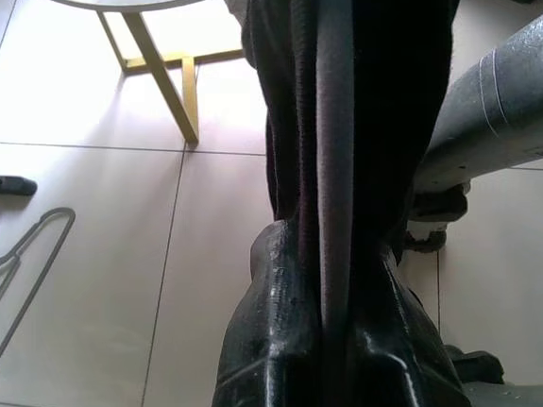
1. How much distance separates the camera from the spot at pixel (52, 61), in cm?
Estimated at 99.3cm.
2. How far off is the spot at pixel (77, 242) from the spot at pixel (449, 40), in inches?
That's roughly 36.1in.
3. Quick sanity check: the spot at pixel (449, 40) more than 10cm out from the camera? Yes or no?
no
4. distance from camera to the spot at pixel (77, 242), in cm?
Looks like 85.5cm.
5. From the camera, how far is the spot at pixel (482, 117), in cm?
About 26.6cm from the camera.
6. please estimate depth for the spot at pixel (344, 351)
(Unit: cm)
6.1cm from the camera.
